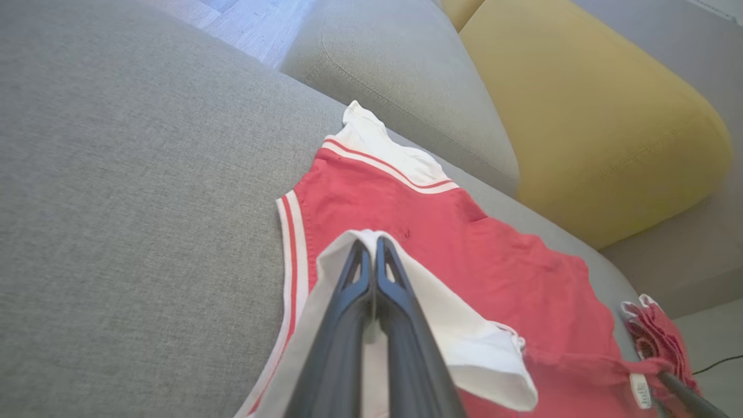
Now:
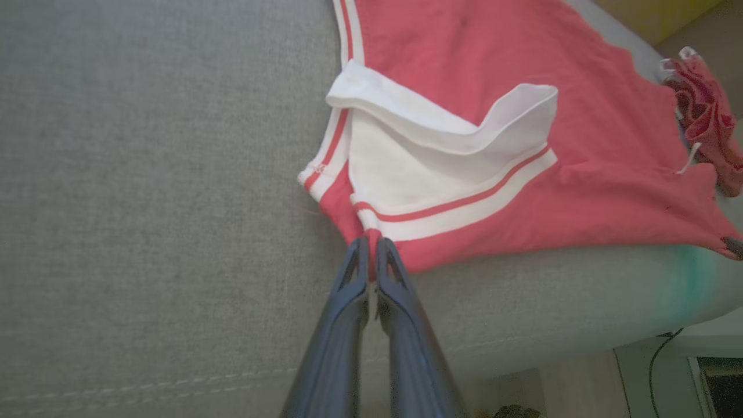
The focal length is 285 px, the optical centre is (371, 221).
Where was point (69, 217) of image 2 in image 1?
out of view
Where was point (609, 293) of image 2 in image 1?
out of view
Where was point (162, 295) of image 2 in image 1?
out of view
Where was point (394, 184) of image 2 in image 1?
out of view
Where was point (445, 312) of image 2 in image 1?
out of view
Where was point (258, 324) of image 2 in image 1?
out of view
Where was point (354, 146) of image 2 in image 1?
out of view
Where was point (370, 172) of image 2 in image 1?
out of view
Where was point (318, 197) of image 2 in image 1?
out of view
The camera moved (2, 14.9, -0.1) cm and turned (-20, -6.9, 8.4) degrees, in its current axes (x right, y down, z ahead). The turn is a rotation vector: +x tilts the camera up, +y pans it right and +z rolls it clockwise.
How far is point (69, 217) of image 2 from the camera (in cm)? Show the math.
In image 1: out of view, so can't triangulate
Estimated depth: about 10.3 cm
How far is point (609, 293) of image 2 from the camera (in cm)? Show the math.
In image 1: out of view, so can't triangulate
Estimated depth: about 22.8 cm
